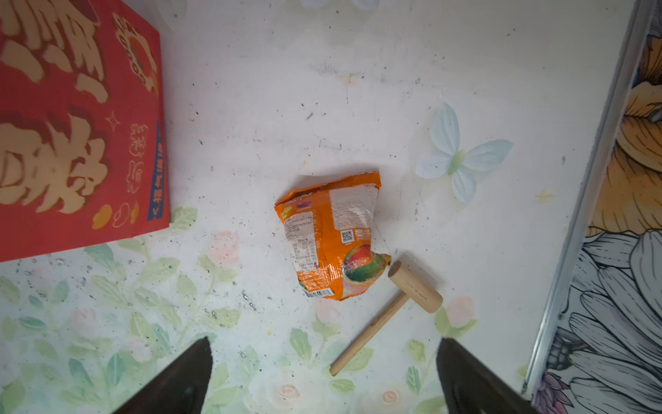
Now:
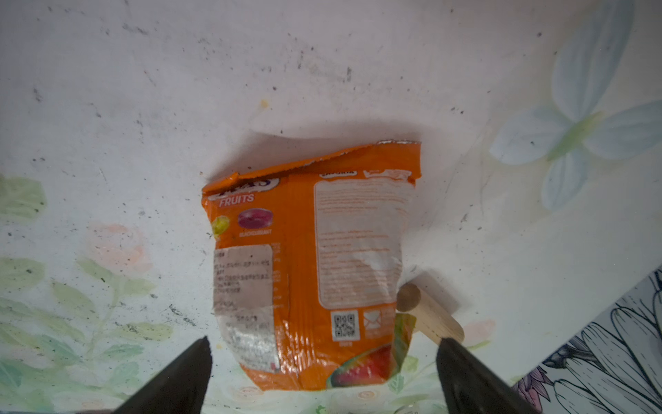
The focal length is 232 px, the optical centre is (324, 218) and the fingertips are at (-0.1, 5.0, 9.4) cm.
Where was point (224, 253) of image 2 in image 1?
[291, 218]
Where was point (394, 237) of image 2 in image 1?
[366, 203]
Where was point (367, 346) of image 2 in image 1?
[357, 243]
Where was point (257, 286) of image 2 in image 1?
[307, 226]
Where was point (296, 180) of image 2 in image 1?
[320, 190]
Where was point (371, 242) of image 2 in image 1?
[356, 204]
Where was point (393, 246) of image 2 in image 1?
[366, 205]
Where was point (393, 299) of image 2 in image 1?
[369, 226]
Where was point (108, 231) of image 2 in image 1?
[221, 235]
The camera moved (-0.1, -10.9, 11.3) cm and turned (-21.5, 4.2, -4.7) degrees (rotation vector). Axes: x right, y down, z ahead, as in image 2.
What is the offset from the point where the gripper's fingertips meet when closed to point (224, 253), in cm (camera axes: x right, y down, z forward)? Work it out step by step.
Match in image 1: (291, 218)
Lens distortion: small
Corrected for the turn = (291, 218) rotated by (21.5, -4.2, 4.7) degrees = (274, 122)
Parallax in y = 122 − 253 = -131 px
Pixels from centre = 122 − 218 = -96 px
Depth = (focal length × move down − pixels from centre × move ahead) ÷ parallax = (232 × (-10.9) − (-96) × 11.3) ÷ (-131) = (-2528.8 − (-1084.8)) ÷ (-131) = -1444 ÷ (-131) = 11.0 cm
Right of the camera ≈ -4.8 cm
Down from the camera ≈ 1.5 cm
Offset = (right, down, depth) − fingertips = (-4.8, 1.5, 11.0) − (-0.1, 5.0, 9.4) = (-4.7, -3.5, 1.6) cm
Between the fingers? no
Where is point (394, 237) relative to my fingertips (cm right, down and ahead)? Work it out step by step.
Match in image 1: (366, 203)
Lens distortion: small
Corrected for the turn = (366, 203) rotated by (21.5, -4.2, 4.7) degrees = (357, 113)
Parallax in y = 113 − 237 = -124 px
Pixels from centre = 113 − 218 = -105 px
Depth = (focal length × move down − pixels from centre × move ahead) ÷ parallax = (232 × (-10.9) − (-105) × 11.3) ÷ (-124) = (-2528.8 − (-1186.5)) ÷ (-124) = -1342.3 ÷ (-124) = 10.8 cm
Right of the camera = (x − centre x) × depth ÷ focal length = (394 − 324) × 10.8 ÷ 232 = 3.3 cm
Down from the camera = (y − centre y) × depth ÷ focal length = (237 − 218) × 10.8 ÷ 232 = 0.9 cm
Offset = (right, down, depth) − fingertips = (3.3, 0.9, 10.8) − (-0.1, 5.0, 9.4) = (3.4, -4.1, 1.4) cm
Between the fingers? no
